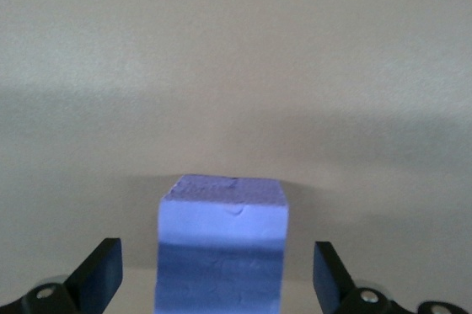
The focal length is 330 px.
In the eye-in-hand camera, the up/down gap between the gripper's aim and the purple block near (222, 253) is 1 centimetre up.
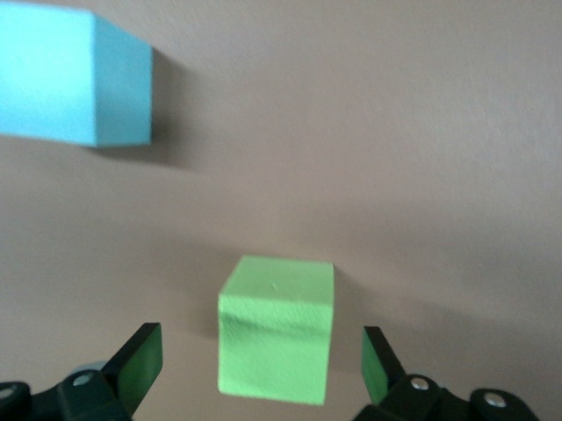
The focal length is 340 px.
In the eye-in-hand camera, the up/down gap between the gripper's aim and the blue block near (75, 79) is 12 centimetres up.
